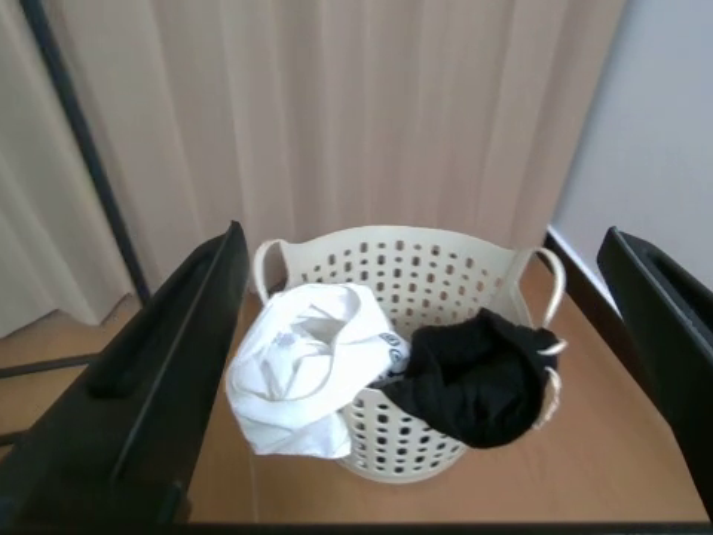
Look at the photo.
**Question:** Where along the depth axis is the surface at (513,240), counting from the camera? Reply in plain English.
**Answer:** About 1.302 m.

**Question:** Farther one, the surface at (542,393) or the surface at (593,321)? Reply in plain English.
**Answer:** The surface at (593,321) is farther.

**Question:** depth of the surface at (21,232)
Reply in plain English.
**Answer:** It's about 0.966 m away.

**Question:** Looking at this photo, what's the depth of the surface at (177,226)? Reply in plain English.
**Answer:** 1.066 m from the camera.

